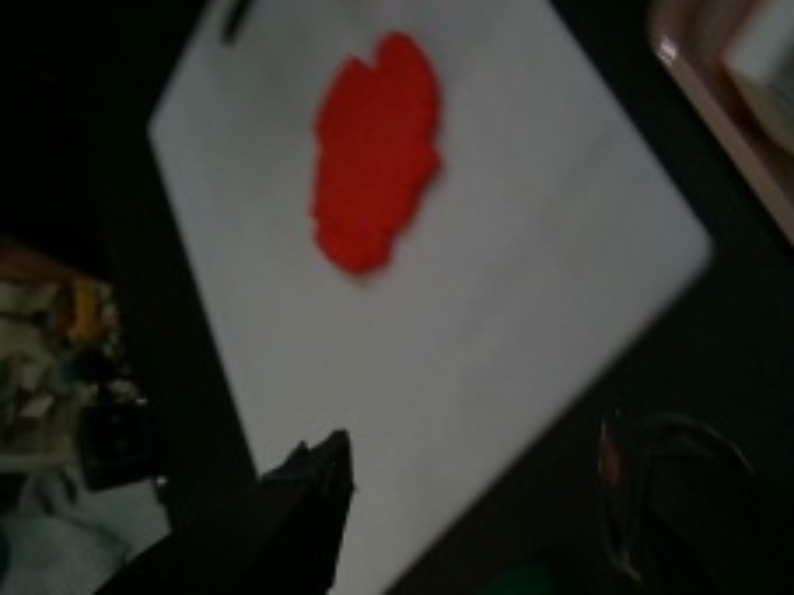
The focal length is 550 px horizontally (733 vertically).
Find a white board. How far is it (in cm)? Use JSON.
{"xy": [491, 253], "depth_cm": 28.6}
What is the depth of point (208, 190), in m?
0.431
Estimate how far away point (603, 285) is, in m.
0.252
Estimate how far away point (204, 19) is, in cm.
45.3
